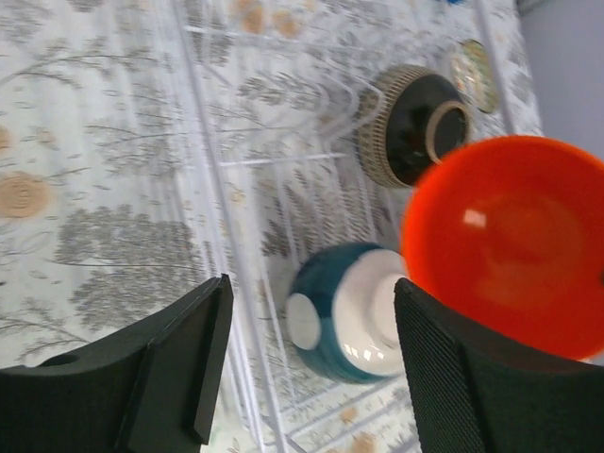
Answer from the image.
Could you estimate how far the dish rack at pixel column 285, row 58 is from the fingertips of the gripper?
A. 60.9 centimetres B. 30.3 centimetres C. 43.0 centimetres
-> B
